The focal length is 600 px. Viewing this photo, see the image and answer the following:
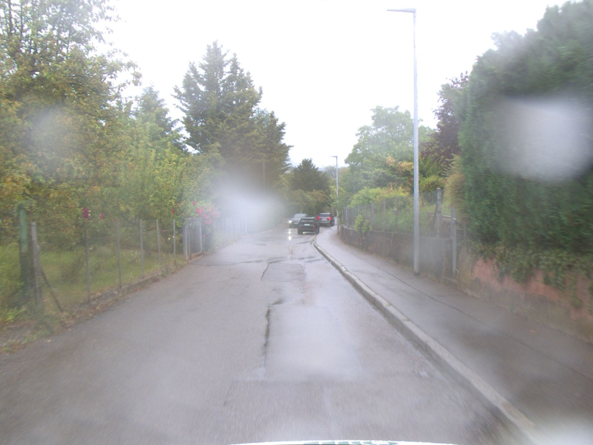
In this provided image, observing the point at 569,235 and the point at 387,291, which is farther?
the point at 387,291

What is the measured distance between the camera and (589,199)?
612 centimetres

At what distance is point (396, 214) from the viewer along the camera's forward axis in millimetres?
19139

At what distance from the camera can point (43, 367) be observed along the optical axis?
632cm

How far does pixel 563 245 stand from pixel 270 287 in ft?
24.2

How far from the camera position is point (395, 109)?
65759 millimetres

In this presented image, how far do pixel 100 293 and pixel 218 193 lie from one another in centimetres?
2748

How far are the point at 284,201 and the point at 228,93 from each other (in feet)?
40.0

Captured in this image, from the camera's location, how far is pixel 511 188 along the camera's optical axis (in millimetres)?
8235

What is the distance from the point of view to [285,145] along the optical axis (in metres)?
67.4

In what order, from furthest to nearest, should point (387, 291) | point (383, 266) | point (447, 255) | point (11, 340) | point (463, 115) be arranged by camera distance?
point (383, 266) > point (447, 255) > point (387, 291) > point (463, 115) > point (11, 340)

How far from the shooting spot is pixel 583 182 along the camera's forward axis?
6.18m

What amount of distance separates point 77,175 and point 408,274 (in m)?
8.11

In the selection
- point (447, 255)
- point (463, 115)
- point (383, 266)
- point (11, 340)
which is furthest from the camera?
point (383, 266)

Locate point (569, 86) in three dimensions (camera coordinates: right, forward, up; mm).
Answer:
(2844, 6118, 1352)

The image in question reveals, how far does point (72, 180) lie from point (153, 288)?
4.78 meters

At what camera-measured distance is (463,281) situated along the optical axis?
1135 centimetres

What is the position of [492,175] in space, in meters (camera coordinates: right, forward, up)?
(2.95, 8.92, 0.67)

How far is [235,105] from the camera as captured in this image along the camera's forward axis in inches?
2452

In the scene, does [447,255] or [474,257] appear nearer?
[474,257]

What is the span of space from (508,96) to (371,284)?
6.21 metres

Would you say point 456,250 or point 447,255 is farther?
point 447,255

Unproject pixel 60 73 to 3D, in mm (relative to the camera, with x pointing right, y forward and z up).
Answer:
(-3317, 8551, 1997)
